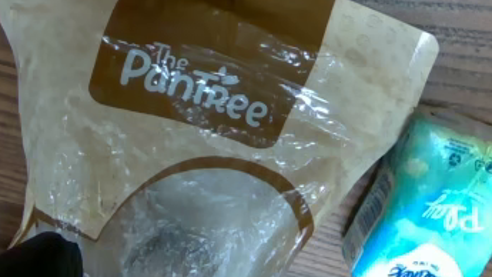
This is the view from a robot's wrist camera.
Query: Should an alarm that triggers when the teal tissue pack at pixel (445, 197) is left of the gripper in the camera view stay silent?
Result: yes
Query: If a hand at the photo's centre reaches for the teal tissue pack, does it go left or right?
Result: right
